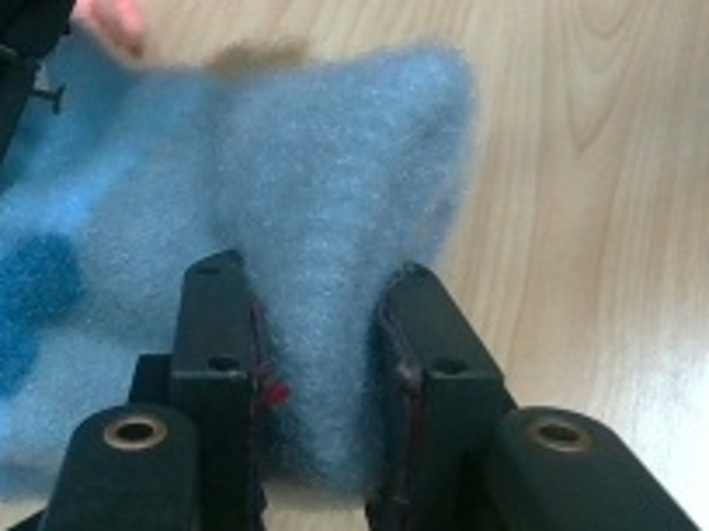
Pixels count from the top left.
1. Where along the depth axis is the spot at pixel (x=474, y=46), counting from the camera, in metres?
Roughly 0.273 metres.
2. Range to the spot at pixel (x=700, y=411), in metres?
Estimated at 0.209 metres.
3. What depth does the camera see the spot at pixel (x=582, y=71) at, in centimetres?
Depth: 26.4 centimetres.
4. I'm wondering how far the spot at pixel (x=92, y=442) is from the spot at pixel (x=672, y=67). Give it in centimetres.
Somewhere around 24.5 centimetres.
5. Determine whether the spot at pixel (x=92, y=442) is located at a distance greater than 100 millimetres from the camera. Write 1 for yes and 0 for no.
0
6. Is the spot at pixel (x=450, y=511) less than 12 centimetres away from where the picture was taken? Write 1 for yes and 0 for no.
1
